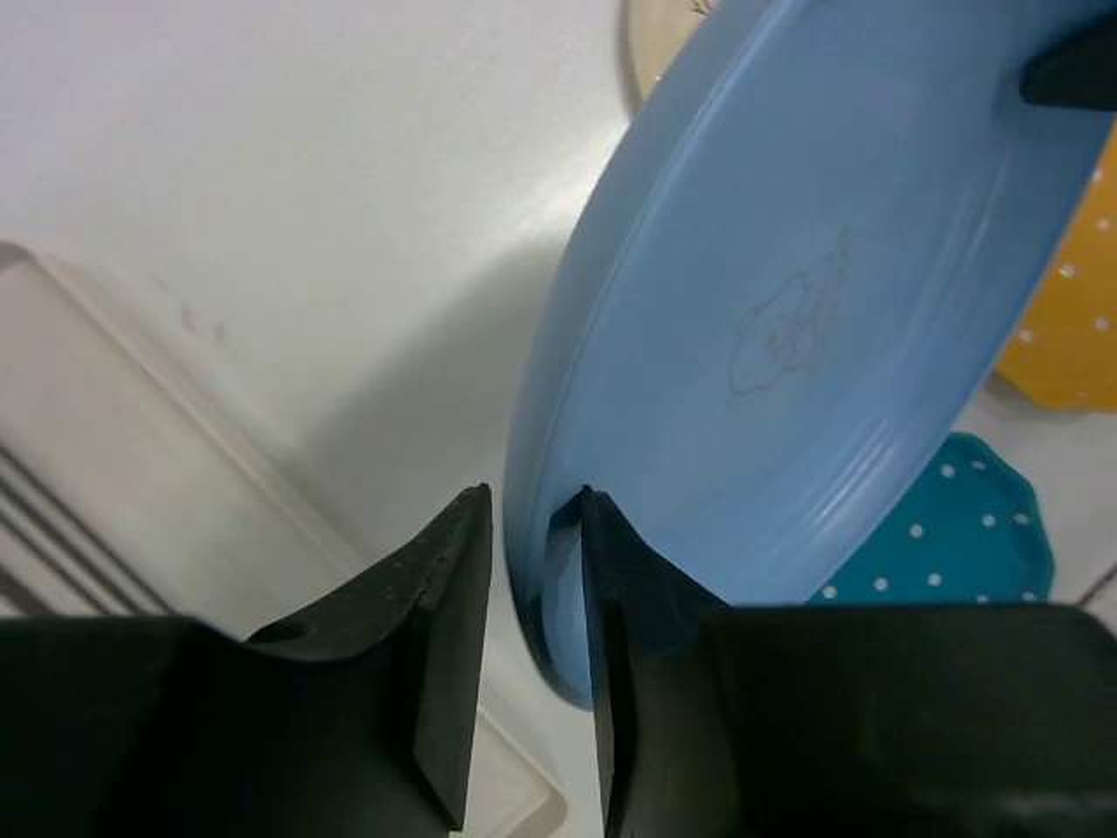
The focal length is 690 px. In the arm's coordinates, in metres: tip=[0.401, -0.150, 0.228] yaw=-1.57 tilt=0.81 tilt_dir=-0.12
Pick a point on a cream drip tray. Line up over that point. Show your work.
Cream drip tray: at (140, 454)
Going straight down, the gripper lands at: (534, 504)
Error right in the image ~ -0.171 m
Error up in the image ~ -0.007 m (as if seen from straight overhead; perspective puts the point's pixel above the landing spot)
Image right, in the arm's axes = (cos(yaw), sin(yaw)) = (cos(-1.57), sin(-1.57)) = (0.001, -1.000)
Image up, in the arm's axes = (-sin(yaw), cos(yaw)) = (1.000, 0.001)
Move = error right * image right + error up * image up = -0.171 * (0.001, -1.000) + (-0.007) * (1.000, 0.001) = (-0.007, 0.171) m
New position = tip + move = (0.401, -0.150) + (-0.007, 0.171) = (0.394, 0.021) m
Distance to move = sqrt((-0.007)**2 + 0.171**2) = 0.171 m
Already lined up (within 0.02 m)? 0.171 >= 0.02, so no
